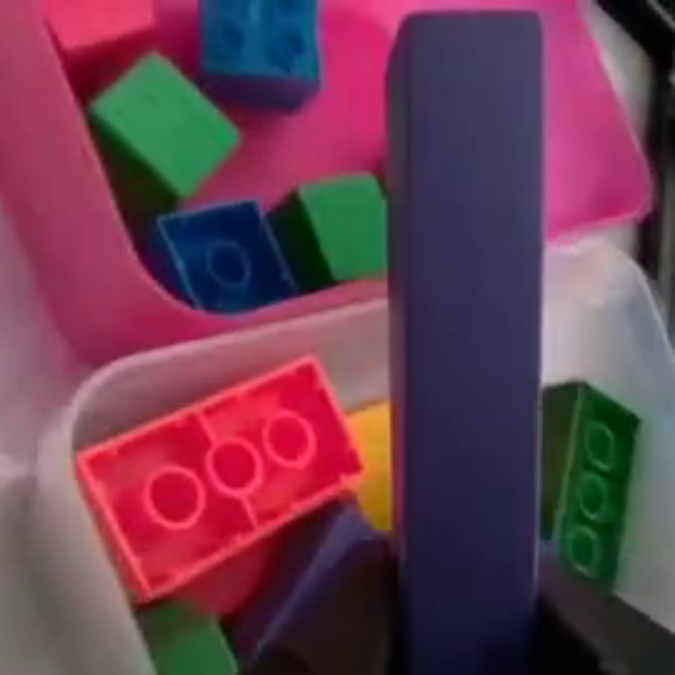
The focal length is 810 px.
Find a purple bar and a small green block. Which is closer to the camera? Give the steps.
Purple bar: at (466, 53), depth ≈ 7.6 cm
Small green block: at (166, 136), depth ≈ 20.2 cm
Comparison: 7.6 < 20.2
Answer: purple bar
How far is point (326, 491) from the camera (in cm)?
18.5
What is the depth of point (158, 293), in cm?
17.0
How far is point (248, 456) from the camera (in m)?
0.174
